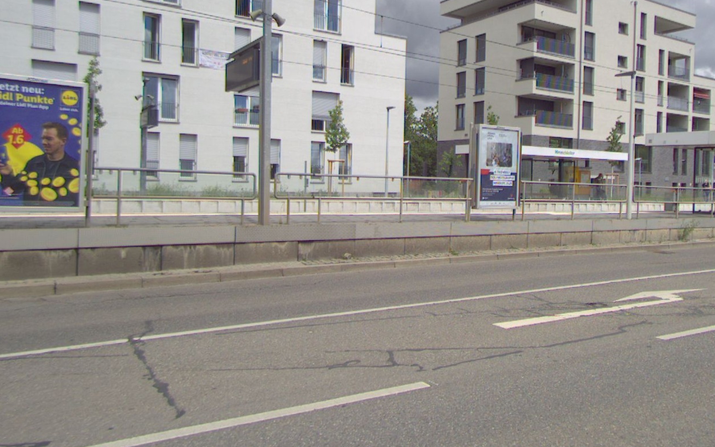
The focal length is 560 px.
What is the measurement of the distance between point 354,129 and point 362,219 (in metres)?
25.6

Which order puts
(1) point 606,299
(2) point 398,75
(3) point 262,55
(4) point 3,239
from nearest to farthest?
(1) point 606,299, (4) point 3,239, (3) point 262,55, (2) point 398,75

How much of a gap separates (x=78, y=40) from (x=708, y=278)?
28824 mm

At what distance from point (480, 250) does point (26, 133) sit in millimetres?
8584

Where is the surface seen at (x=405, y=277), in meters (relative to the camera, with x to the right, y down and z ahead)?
(0.80, 0.84, 9.41)

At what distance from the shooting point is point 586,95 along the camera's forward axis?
47.3m

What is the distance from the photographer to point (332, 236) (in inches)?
428

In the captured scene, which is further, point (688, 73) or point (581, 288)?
point (688, 73)

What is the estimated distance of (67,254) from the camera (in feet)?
28.2

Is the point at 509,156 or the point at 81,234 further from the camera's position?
the point at 509,156

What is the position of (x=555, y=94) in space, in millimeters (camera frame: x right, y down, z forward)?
(17111, -10720, 47621)

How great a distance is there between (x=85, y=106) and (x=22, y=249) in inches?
85.8

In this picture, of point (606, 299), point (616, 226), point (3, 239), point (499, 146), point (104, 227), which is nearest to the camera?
point (606, 299)

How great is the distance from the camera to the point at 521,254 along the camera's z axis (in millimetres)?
12348

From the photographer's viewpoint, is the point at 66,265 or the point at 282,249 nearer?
the point at 66,265

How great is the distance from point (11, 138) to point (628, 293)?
905cm

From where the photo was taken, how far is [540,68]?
47.2 m

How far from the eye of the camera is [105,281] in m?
8.45

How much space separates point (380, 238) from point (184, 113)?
22476 millimetres

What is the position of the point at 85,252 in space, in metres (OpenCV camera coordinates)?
(-4.09, 0.41, 8.71)

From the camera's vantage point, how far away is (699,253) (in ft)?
43.2

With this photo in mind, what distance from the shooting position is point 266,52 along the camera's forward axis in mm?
9958

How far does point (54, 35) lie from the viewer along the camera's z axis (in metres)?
27.4
